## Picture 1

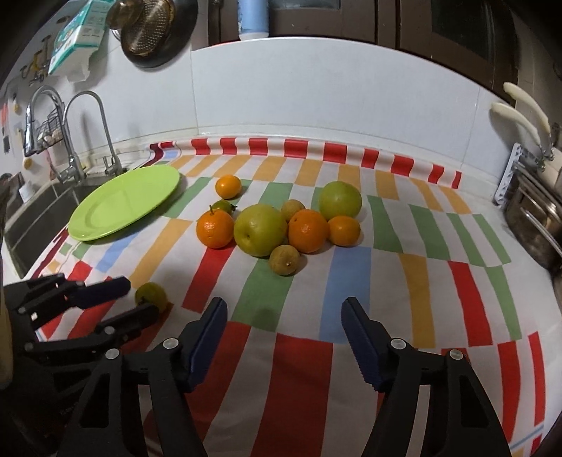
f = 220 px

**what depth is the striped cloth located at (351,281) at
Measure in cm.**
18.9 centimetres

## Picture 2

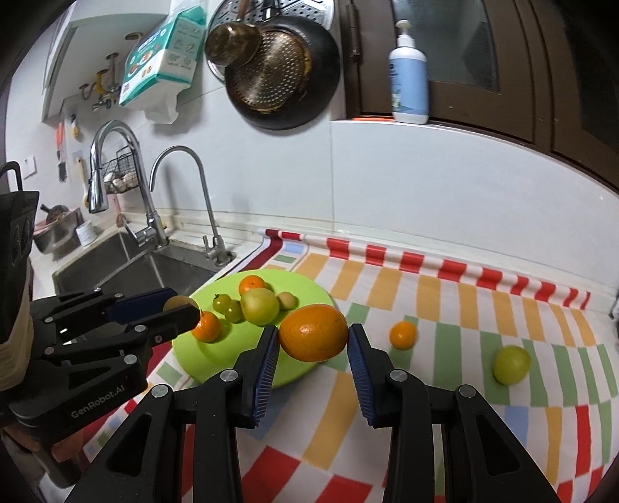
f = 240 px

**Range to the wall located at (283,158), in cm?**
41.3 centimetres

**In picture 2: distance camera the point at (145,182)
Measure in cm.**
49.7 centimetres

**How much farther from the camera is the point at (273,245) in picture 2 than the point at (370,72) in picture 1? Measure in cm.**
23.3 centimetres

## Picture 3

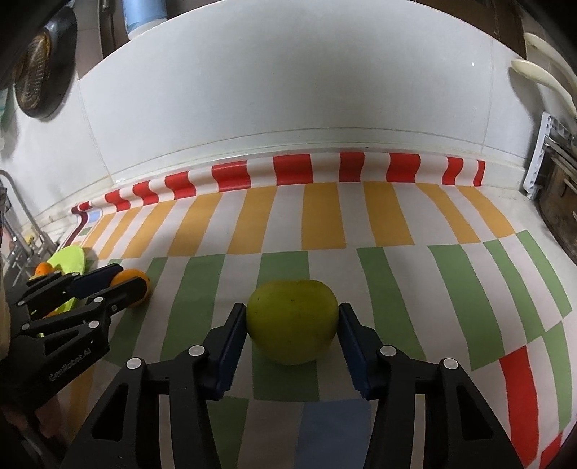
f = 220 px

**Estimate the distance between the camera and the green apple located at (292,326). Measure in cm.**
9.4 centimetres

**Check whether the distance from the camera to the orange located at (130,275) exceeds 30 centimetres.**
no

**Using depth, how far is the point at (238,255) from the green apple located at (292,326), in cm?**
10.9 centimetres

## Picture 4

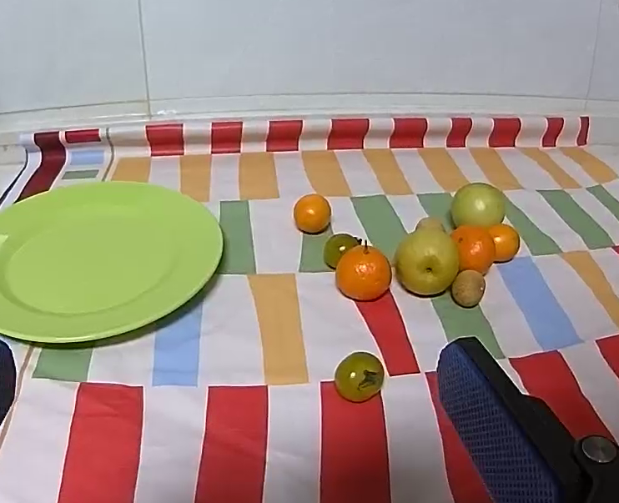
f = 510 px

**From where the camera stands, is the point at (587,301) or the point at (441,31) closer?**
the point at (587,301)

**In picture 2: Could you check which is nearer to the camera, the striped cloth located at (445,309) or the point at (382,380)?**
the point at (382,380)

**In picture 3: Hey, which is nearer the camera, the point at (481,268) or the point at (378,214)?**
the point at (481,268)

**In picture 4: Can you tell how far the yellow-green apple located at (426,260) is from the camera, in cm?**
36.5 centimetres

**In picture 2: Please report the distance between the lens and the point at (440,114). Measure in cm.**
31.1 centimetres

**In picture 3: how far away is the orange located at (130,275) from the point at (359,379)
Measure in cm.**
18.2 centimetres

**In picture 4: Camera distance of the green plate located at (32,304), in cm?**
33.8 centimetres

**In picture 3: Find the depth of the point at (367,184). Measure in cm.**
24.8 centimetres

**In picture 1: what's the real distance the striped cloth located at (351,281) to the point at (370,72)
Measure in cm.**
35.8 centimetres

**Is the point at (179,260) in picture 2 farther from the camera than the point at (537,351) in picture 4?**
yes

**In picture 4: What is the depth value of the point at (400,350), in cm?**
33.8 centimetres

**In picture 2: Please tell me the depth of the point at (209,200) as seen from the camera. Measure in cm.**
42.0 centimetres

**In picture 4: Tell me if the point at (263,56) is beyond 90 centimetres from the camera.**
no

